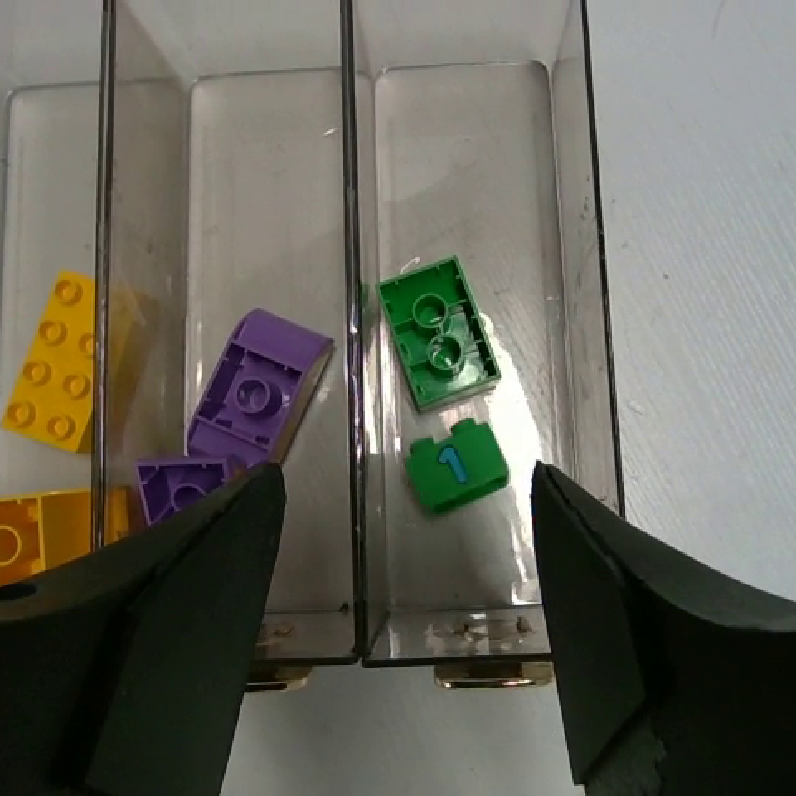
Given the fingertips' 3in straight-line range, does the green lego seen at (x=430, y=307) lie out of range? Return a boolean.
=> true
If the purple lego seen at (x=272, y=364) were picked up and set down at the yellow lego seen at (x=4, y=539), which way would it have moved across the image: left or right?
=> left
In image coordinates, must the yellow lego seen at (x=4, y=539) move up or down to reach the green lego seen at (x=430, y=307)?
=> up
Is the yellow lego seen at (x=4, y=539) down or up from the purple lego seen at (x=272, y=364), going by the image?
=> down
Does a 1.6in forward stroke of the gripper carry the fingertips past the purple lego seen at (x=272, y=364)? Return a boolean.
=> false
